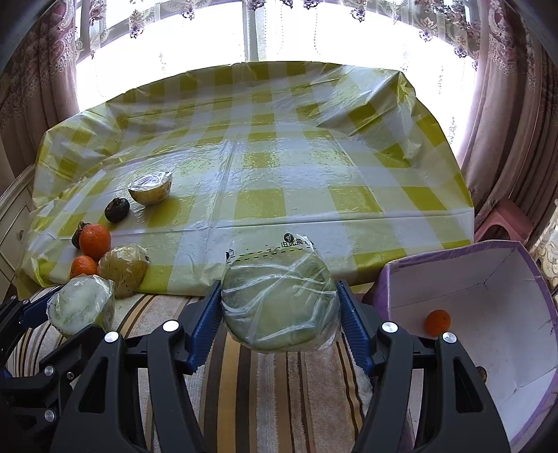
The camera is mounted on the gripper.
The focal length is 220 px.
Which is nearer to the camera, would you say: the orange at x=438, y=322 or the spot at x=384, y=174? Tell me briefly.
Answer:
The orange, by the look of it.
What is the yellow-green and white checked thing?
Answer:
A checked tablecloth or cover
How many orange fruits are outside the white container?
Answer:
There are two orange fruits outside the white container.
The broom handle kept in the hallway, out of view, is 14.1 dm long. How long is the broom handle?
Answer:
The broom handle is 14.1 dm long.
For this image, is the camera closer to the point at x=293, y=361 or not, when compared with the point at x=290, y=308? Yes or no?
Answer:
No.
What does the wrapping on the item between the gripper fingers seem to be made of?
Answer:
It seems to be made of clear plastic.
